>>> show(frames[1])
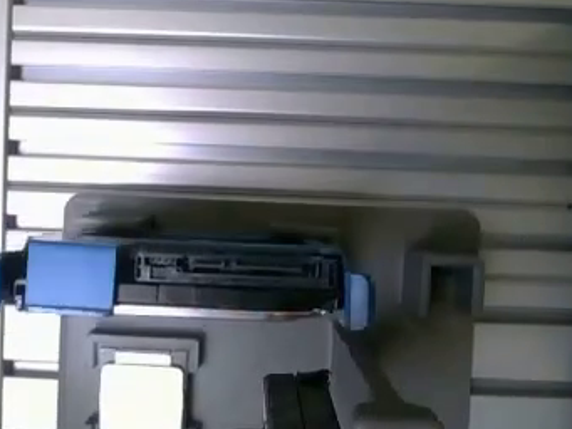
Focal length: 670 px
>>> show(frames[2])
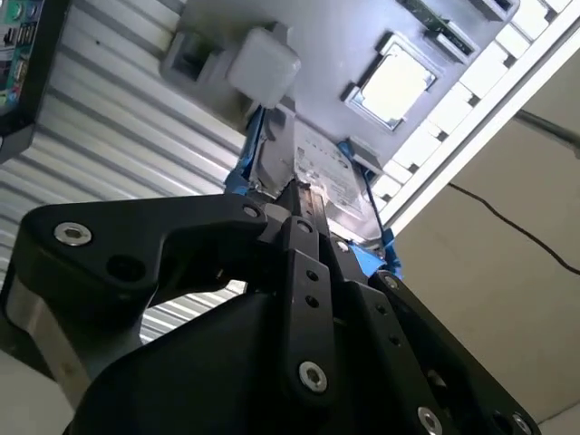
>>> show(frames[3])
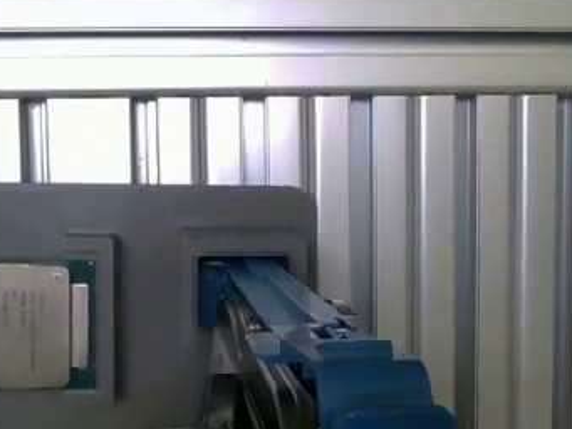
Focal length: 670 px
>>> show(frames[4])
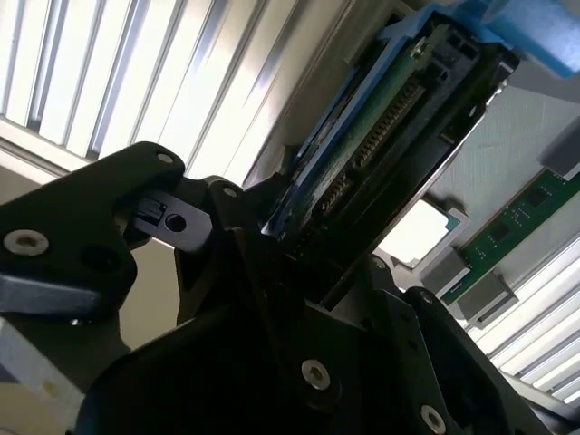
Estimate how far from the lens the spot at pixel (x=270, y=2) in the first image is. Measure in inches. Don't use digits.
Fourteen inches

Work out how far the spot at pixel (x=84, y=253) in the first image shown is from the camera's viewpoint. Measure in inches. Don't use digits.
Seven inches

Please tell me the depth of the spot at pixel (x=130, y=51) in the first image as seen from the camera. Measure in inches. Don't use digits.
Fourteen inches

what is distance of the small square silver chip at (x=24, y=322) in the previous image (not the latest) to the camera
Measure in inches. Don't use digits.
Nine inches

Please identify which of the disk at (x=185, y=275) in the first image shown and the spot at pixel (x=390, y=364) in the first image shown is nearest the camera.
The disk at (x=185, y=275) in the first image shown

